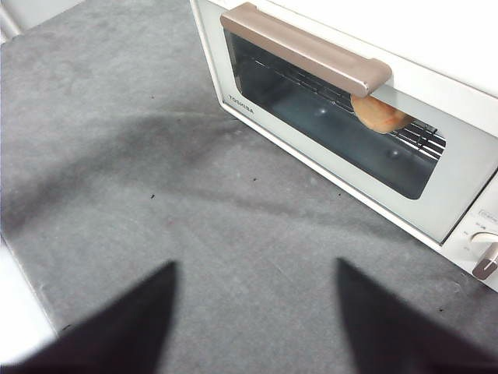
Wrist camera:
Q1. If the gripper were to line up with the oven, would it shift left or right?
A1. right

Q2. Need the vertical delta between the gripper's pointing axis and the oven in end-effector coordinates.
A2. up 7.1 centimetres

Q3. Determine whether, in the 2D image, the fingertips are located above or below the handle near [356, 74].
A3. below

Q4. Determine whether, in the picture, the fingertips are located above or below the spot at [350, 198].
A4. below

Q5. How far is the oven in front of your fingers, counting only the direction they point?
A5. 17.2 centimetres

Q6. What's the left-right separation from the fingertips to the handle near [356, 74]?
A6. right 6.2 centimetres

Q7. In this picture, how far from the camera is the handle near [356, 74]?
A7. 21.9 centimetres

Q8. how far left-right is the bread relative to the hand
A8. right 10.4 centimetres

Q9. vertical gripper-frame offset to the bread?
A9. up 1.9 centimetres

